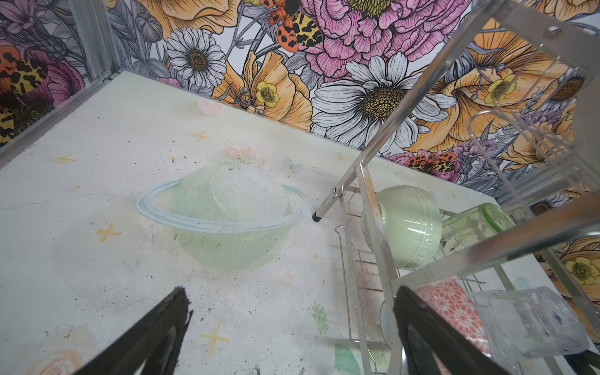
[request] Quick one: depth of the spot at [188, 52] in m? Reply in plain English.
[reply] 0.465 metres, roughly.
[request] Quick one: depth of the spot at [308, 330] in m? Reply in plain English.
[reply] 0.284 metres, roughly.
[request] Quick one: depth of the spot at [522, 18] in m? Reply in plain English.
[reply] 0.144 metres, roughly.
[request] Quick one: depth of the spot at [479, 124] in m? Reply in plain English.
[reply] 0.548 metres, roughly.
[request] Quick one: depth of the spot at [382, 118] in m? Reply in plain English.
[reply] 0.550 metres, roughly.
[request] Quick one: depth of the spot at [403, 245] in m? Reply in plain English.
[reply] 0.268 metres, roughly.
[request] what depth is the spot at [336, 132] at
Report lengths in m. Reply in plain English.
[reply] The camera is 0.590 metres from the spot at [336, 132].
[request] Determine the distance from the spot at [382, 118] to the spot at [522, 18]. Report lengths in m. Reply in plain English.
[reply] approx 0.417 metres
